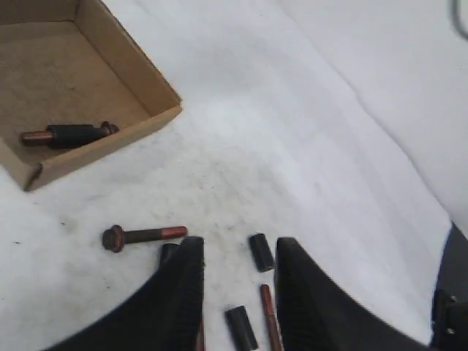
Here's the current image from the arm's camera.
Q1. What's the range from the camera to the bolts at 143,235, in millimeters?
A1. About 282 millimeters

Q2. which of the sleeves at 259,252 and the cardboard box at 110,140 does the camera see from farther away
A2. The sleeves

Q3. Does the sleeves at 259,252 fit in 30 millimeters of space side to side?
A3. Yep

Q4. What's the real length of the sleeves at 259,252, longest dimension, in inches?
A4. About 1.4 inches

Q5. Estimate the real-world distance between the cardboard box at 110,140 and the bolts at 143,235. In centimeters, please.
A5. About 7.8 centimeters

